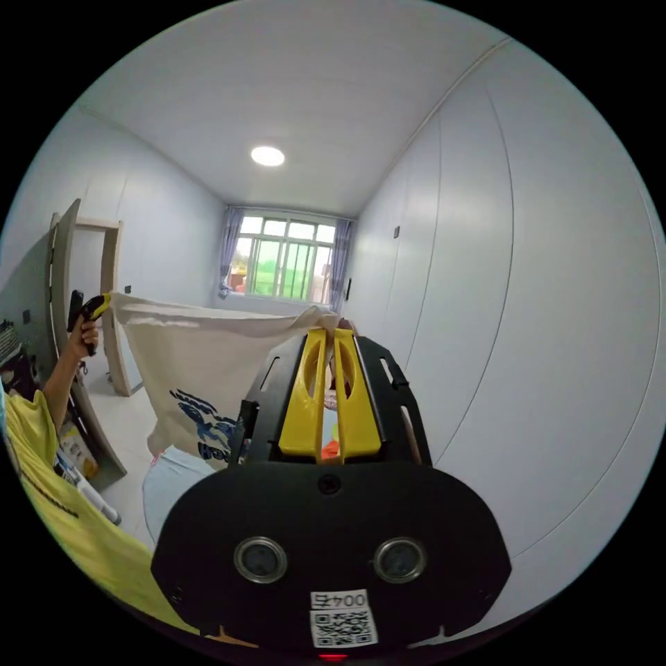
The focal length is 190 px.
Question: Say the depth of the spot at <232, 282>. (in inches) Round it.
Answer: ~223 inches

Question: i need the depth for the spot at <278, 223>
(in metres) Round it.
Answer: ~5.40 metres

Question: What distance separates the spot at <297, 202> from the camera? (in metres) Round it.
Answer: ~4.57 metres

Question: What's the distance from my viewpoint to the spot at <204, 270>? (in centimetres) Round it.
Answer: ~469 centimetres

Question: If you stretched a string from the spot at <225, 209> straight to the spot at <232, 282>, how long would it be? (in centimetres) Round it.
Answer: ~241 centimetres

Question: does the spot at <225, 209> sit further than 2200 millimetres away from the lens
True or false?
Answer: true

